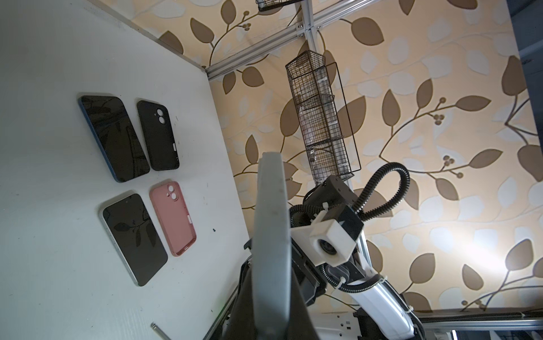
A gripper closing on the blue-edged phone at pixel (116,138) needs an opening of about 2.7 inches.
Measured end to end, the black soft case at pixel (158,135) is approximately 6.0 inches.
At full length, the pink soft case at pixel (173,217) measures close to 6.1 inches.
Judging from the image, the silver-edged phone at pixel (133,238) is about 5.8 inches long.
